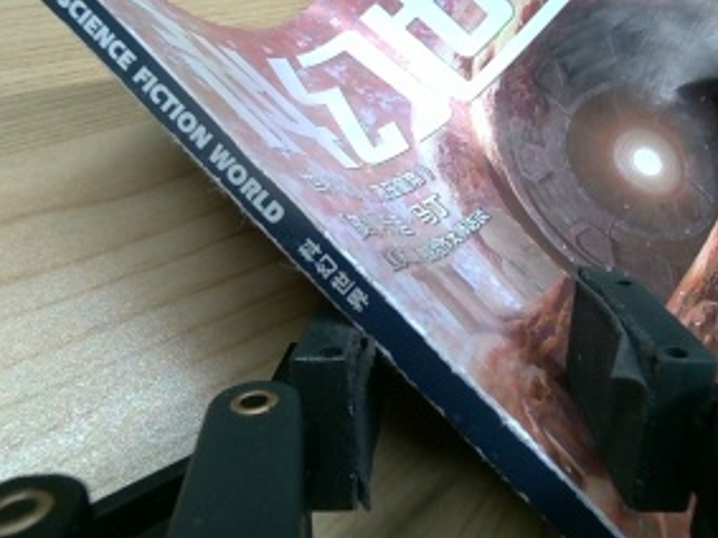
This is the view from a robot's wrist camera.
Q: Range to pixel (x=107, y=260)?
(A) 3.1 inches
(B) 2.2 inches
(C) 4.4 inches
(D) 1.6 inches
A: C
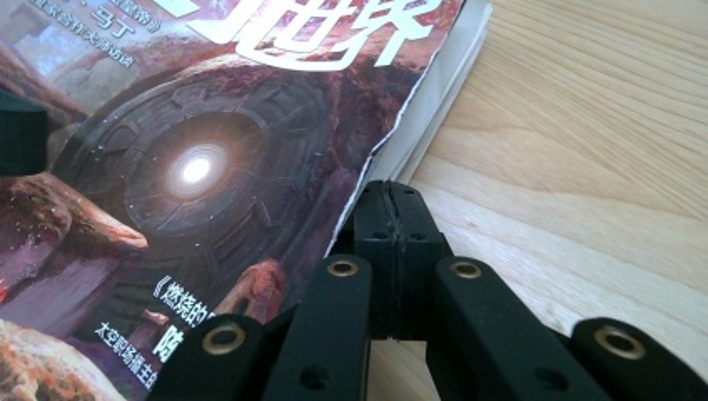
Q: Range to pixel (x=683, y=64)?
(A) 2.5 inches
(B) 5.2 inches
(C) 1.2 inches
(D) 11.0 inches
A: B
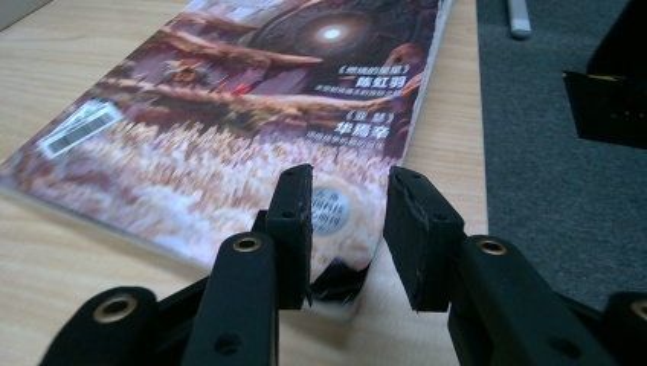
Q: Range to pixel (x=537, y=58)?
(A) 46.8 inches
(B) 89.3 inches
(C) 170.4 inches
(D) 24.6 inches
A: A
